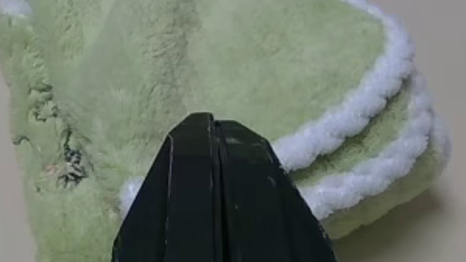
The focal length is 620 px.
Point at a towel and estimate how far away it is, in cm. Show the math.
Pixel: (139, 27)
Edges: (16, 145), (400, 25)
Apparent span = sqrt((400 - 16)^2 + (145 - 25)^2) = 402 px
Real span ≈ 13.7 cm
Distance from the camera = focal length * real span / apparent span = 620 * 13.7 / 402 = 21.1 cm
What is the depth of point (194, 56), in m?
0.209
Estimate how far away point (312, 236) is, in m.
0.089
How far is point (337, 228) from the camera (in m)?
0.192
